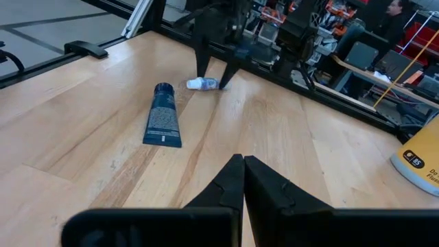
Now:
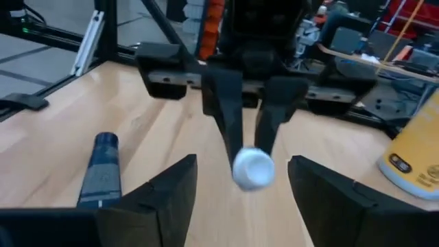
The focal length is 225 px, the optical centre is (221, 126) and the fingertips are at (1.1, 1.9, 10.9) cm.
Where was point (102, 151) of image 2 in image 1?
[164, 97]
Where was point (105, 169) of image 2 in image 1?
[167, 112]
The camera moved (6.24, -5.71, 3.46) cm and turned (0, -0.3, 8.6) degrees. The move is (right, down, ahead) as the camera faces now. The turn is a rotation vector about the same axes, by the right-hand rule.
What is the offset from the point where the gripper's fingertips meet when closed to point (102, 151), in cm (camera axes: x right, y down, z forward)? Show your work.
In image 1: (164, 97)
Lens distortion: small
Corrected for the turn = (164, 97) rotated by (0, 0.3, -8.6) degrees = (162, 106)
Disparity in x = 162 - 102 = 60 px
Pixels from centre = 162 - 221 = -59 px
Depth = (focal length * move right - pixels from centre * move ahead) / disparity = (225 * 6.24 - (-59) * 3.46) / 60 = (1404 - (-204.14)) / 60 = 1608.14 / 60 = 26.8 cm
Right of the camera = (x - centre x) * depth / focal length = (102 - 221) * 26.8 / 225 = -14.2 cm
Down from the camera = (y - centre y) * depth / focal length = (151 - 126) * 26.8 / 225 = 3.0 cm
Offset = (right, down, depth) - fingertips = (-14.2, 3.0, 26.8) - (1.1, 1.9, 10.9) = (-15.3, 1.1, 15.9) cm
Between the fingers? no
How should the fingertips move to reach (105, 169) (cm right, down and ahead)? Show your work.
In image 1: (167, 112)
Lens distortion: small
Corrected for the turn = (167, 112) rotated by (0, 0.3, -8.6) degrees = (167, 120)
Disparity in x = 167 - 105 = 62 px
Pixels from centre = 167 - 221 = -54 px
Depth = (focal length * move right - pixels from centre * move ahead) / disparity = (225 * 6.24 - (-54) * 3.46) / 62 = (1404 - (-186.84)) / 62 = 1590.84 / 62 = 25.7 cm
Right of the camera = (x - centre x) * depth / focal length = (105 - 221) * 25.7 / 225 = -13.2 cm
Down from the camera = (y - centre y) * depth / focal length = (169 - 126) * 25.7 / 225 = 4.9 cm
Offset = (right, down, depth) - fingertips = (-13.2, 4.9, 25.7) - (1.1, 1.9, 10.9) = (-14.3, 3.0, 14.8) cm
Between the fingers? no
